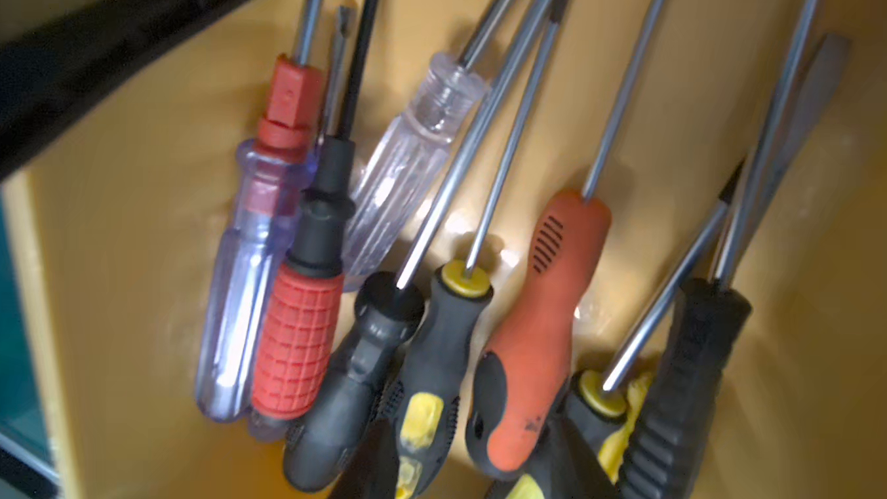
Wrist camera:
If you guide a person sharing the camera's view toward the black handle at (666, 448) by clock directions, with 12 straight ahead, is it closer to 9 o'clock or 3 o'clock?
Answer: 3 o'clock
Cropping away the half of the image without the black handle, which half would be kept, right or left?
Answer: right
